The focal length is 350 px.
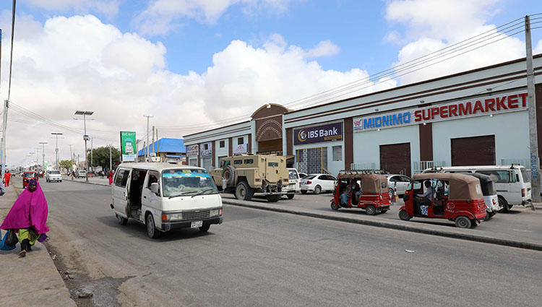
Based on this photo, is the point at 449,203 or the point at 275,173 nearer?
the point at 449,203

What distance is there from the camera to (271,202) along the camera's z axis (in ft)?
60.6

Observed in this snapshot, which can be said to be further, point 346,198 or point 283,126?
point 283,126

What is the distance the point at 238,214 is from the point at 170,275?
7.81 metres

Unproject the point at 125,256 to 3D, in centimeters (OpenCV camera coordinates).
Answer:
(-302, 214, 724)

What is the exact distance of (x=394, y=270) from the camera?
610cm

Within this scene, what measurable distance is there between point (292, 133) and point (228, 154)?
12.3m

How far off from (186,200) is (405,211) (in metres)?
7.34

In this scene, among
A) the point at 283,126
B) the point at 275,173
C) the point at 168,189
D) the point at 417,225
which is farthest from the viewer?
the point at 283,126

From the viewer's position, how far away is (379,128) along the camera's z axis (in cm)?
2769

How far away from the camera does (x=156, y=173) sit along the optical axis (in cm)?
927

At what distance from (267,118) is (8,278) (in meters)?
34.3

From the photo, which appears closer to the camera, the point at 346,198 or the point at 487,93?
the point at 346,198

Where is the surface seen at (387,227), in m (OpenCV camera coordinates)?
(3.55, 2.27, 10.64)

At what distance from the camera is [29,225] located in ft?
23.2

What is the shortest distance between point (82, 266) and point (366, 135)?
25130 mm

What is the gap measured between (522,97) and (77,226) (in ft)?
76.2

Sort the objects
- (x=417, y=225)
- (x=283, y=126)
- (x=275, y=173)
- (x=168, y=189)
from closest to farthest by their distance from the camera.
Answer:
(x=168, y=189) → (x=417, y=225) → (x=275, y=173) → (x=283, y=126)

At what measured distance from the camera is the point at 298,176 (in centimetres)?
2194

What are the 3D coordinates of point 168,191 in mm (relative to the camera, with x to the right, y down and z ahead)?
(-2592, 946, 8797)

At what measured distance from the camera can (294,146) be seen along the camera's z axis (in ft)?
117

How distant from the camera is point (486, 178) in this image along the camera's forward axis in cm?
1174

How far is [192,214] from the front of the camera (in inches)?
343
